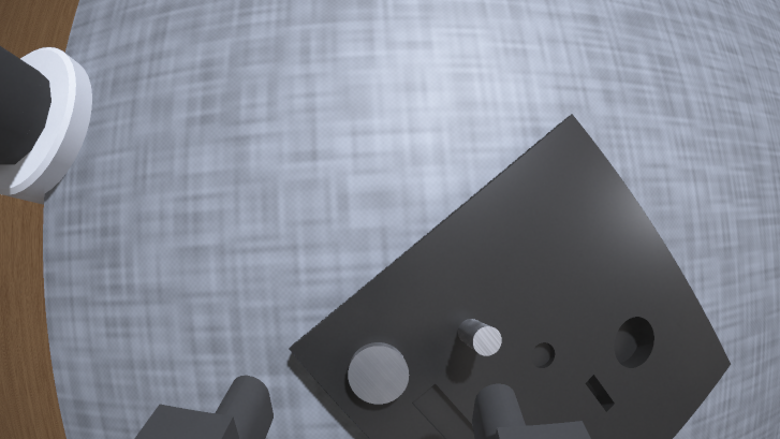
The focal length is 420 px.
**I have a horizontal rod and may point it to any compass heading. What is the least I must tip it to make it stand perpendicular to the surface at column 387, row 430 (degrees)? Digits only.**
90

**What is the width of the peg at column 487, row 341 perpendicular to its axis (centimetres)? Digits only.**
1

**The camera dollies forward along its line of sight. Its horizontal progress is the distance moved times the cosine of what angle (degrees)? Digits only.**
82

